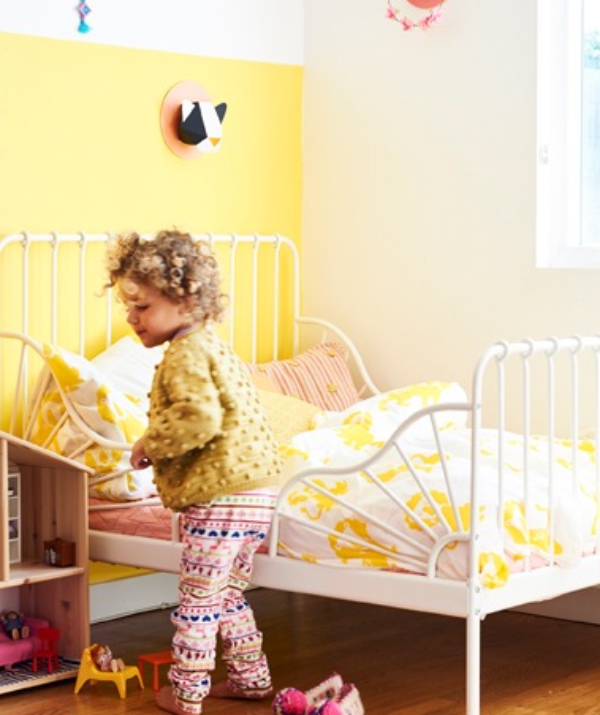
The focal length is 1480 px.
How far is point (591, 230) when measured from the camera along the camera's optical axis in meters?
3.77

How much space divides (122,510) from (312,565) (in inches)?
22.5

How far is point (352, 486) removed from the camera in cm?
288

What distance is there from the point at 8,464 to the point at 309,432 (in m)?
0.66

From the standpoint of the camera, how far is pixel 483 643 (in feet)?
11.6

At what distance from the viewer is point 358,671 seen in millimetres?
3236

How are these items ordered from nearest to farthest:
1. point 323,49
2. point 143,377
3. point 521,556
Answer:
point 521,556, point 143,377, point 323,49

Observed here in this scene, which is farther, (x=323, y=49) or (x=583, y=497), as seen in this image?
(x=323, y=49)

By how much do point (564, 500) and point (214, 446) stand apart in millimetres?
680

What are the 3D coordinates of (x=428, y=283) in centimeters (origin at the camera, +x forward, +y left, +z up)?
(399, -35, 20)

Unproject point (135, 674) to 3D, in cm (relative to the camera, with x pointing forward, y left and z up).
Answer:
(304, 34, -65)

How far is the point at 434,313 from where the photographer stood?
3977 millimetres

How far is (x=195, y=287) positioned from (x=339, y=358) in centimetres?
127

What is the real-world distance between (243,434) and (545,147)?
4.52 feet

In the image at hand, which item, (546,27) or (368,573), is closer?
(368,573)

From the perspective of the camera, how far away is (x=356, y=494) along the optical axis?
286cm

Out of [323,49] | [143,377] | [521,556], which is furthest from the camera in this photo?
[323,49]

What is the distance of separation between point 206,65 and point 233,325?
2.30ft

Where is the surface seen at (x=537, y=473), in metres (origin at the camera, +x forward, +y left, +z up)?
(2.97, -0.47, -0.23)

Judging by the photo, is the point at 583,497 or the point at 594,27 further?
the point at 594,27

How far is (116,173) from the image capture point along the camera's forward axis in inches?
147

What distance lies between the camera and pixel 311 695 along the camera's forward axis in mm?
2819

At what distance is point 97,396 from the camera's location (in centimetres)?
326
